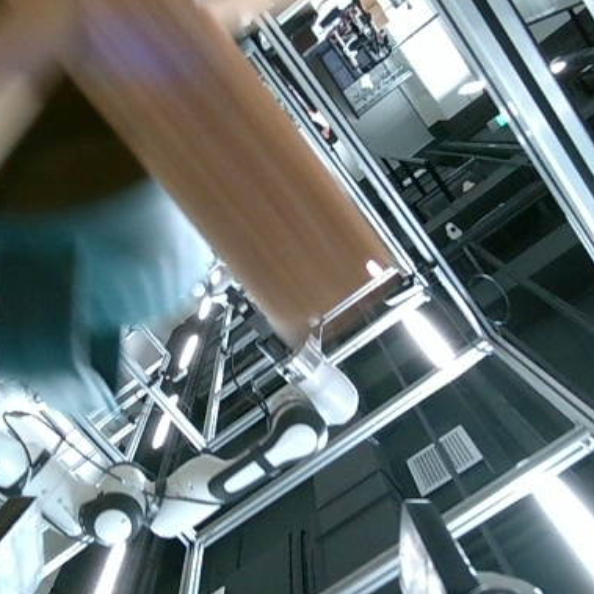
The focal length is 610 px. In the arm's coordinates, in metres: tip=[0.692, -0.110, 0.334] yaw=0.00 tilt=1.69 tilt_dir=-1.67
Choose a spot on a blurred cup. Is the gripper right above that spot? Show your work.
Blurred cup: pixel (71, 300)
Where the gripper would land: (58, 361)
Gap right in the image ≈ 0.014 m
Gap up in the image ≈ 0.001 m
Image right, in the arm's axes = (cos(yaw), sin(yaw)) = (cos(0.00), sin(0.00)) = (1.000, 0.000)
Image up, in the arm's axes = (-sin(yaw), cos(yaw)) = (0.000, 1.000)
Move = gap right × image right + gap up × image up = 0.014 × (1.000, 0.000) + 0.001 × (0.000, 1.000) = (0.014, 0.001) m
Goal = tip + move = (0.692, -0.110) + (0.014, 0.001) = (0.706, -0.109) m
Length of the move = √(0.014² + 0.001²) = 0.014 m
Lined up (within 0.02 m)? 0.014 < 0.02, so yes
